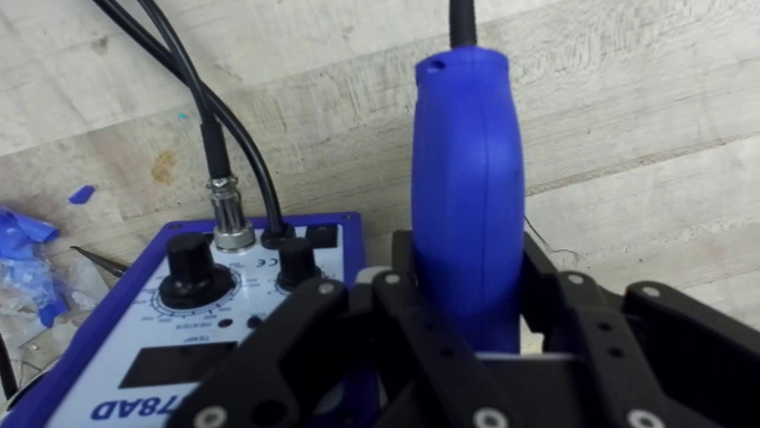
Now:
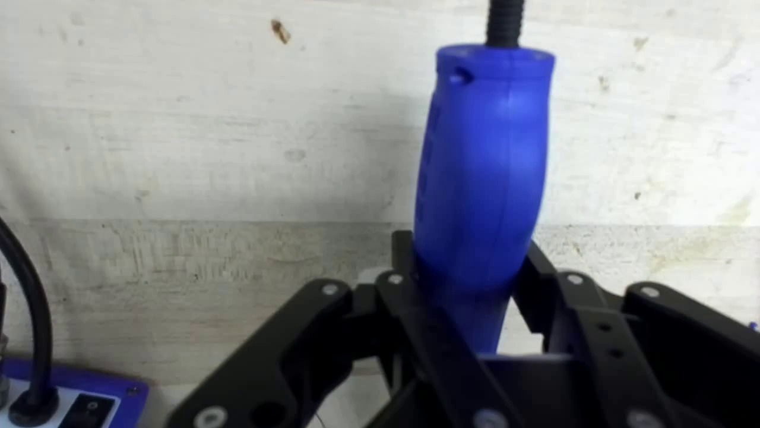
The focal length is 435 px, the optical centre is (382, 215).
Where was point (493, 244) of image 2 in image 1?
moved
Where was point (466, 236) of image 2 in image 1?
moved
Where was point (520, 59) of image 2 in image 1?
moved
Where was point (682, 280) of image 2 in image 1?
out of view
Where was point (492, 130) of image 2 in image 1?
moved
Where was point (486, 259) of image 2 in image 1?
moved
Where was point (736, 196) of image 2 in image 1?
out of view
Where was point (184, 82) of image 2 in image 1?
out of view
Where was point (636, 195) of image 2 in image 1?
out of view
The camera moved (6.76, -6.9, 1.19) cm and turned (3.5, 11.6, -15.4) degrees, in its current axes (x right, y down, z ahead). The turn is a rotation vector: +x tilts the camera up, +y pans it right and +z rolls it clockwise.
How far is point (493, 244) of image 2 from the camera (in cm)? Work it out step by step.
Match in image 1: it moved, so can't triangulate
Depth by eye ≈ 12.9 cm
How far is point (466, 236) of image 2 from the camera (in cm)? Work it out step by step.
Match in image 1: it moved, so can't triangulate
Depth by eye ≈ 12.8 cm
